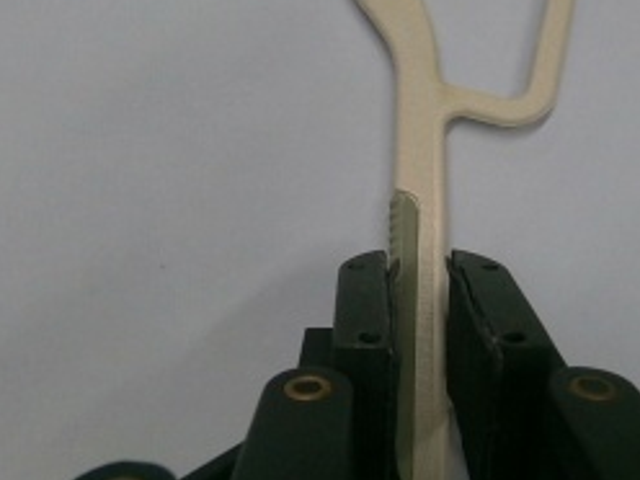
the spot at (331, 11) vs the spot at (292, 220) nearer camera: spot at (292, 220)
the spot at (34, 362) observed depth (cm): 11.2
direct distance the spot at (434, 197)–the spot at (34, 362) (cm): 8.3
